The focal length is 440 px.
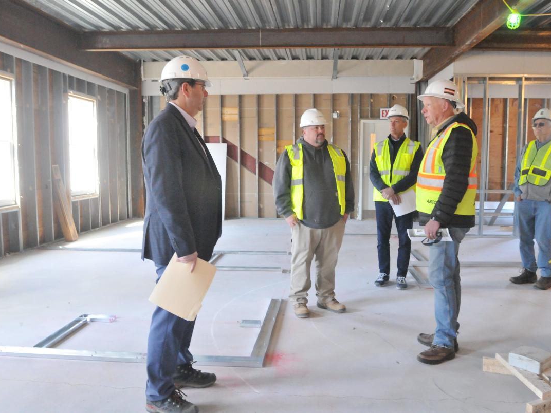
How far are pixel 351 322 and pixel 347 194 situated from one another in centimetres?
105

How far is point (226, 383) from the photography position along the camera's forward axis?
2488mm

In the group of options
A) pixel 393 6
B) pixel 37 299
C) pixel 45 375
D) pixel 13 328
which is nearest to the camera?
pixel 45 375

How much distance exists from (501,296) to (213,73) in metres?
7.48

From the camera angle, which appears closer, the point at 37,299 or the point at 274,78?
the point at 37,299

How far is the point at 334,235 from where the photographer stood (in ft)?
11.7

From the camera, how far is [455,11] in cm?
618

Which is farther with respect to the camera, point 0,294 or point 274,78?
point 274,78

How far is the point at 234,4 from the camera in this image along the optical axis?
610 centimetres

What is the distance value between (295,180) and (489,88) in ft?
25.1

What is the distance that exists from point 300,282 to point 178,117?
192 cm

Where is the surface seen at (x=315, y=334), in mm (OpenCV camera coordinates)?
(296, 935, 3192)

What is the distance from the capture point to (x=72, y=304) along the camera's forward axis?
3952 mm

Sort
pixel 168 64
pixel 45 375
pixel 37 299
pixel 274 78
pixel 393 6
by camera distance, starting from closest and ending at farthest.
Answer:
pixel 168 64 < pixel 45 375 < pixel 37 299 < pixel 393 6 < pixel 274 78

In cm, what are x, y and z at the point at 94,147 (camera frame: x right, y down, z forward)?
(-340, -112, 833)

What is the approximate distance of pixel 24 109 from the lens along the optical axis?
20.8 feet

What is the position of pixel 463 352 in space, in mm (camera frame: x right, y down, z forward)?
(1245, 963, 2853)

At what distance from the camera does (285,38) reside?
665 centimetres

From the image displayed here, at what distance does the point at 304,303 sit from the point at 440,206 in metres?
1.51

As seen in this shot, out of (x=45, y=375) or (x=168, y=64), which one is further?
(x=45, y=375)

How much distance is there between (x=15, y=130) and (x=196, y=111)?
4.98 meters

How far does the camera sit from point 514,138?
402 inches

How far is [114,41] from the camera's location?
23.0 ft
